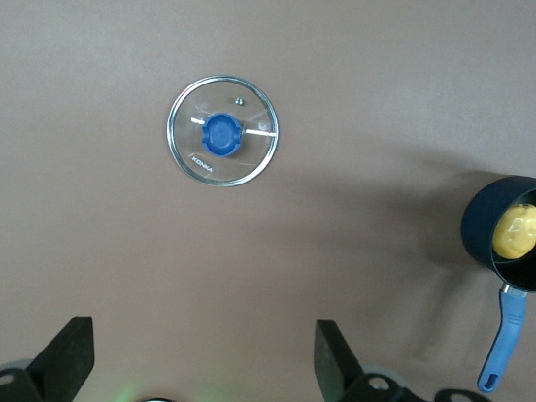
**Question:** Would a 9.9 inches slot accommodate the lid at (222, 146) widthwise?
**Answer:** Yes.

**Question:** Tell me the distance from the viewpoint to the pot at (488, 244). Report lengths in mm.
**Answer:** ~542 millimetres.

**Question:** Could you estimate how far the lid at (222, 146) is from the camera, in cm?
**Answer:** ~53.5 centimetres.

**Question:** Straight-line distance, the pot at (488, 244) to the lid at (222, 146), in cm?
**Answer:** ~41.2 centimetres.

